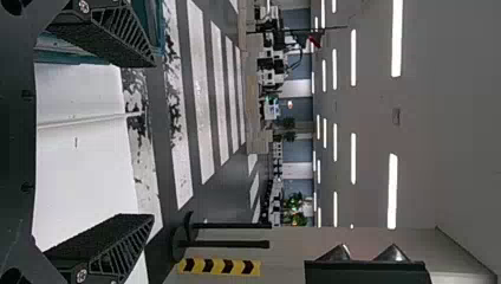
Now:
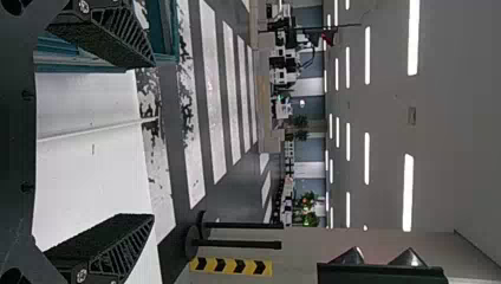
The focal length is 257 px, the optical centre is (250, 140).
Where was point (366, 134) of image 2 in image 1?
[353, 134]
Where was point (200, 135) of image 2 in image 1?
[188, 135]
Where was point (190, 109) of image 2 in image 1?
[178, 109]
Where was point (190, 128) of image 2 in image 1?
[178, 128]
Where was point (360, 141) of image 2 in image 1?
[347, 141]
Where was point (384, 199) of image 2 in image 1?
[370, 198]
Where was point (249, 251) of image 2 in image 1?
[237, 251]
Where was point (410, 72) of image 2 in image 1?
[394, 74]
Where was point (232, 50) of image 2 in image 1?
[220, 50]
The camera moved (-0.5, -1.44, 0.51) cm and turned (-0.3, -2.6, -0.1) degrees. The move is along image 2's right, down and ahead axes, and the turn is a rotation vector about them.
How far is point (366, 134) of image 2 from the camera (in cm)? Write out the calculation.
In image 1: (353, 134)
Lens distortion: small
Corrected for the turn = (353, 134) rotated by (0.3, 2.6, 0.1) degrees = (367, 133)
Parallax in x = 367 - 366 = 1 px, too small to triangulate
Estimated depth ~ 614.8 cm
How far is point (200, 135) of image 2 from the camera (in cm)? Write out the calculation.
In image 1: (188, 135)
Lens distortion: small
Corrected for the turn = (188, 135) rotated by (0.3, 2.6, 0.1) degrees = (200, 134)
Parallax in y = 134 - 135 = -1 px, too small to triangulate
Estimated depth ~ 284.8 cm
